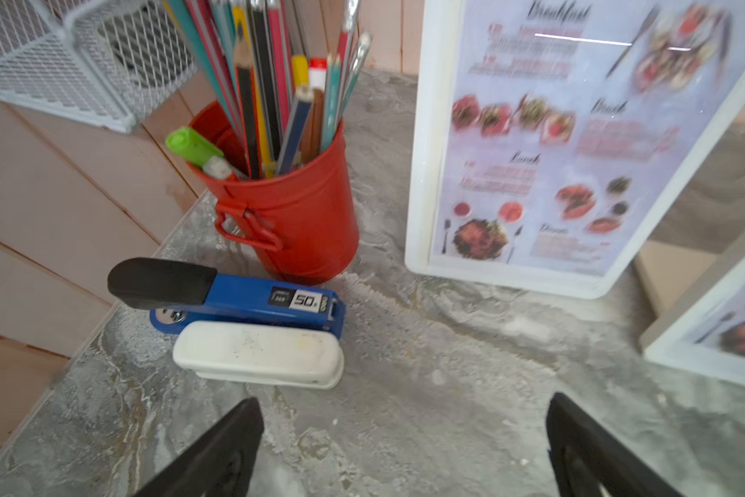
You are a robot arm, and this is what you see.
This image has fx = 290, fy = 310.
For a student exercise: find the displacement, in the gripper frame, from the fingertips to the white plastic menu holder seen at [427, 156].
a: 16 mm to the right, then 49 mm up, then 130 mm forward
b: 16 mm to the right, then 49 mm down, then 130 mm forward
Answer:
a
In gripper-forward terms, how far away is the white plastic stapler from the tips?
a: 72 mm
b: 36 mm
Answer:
a
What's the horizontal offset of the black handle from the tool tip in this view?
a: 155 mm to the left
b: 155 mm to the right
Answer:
a
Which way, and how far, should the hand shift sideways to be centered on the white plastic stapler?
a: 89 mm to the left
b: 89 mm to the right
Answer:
a
